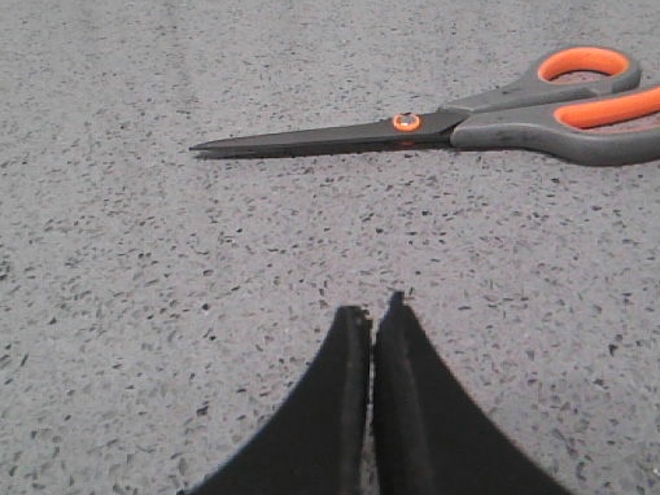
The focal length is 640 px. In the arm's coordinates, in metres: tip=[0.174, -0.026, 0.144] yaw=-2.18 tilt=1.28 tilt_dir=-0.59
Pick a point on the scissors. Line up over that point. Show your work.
Scissors: at (477, 122)
Going straight down, the gripper lands at: (376, 471)
Error right in the picture ≈ 0.039 m
Error up in the picture ≈ 0.135 m
Picture right, in the arm's axes = (cos(yaw), sin(yaw)) = (cos(-2.18), sin(-2.18)) = (-0.572, -0.820)
Picture up, in the arm's axes = (-sin(yaw), cos(yaw)) = (0.820, -0.572)
Move = error right × picture right + error up × picture up = 0.039 × (-0.572, -0.820) + 0.135 × (0.820, -0.572) = (0.088, -0.109) m
New position = tip + move = (0.174, -0.026) + (0.088, -0.109) = (0.262, -0.135) m
Distance to move = √(0.088² + (-0.109)²) = 0.140 m
Lined up before the move (within 0.02 m)? 0.140 ≥ 0.02, so no
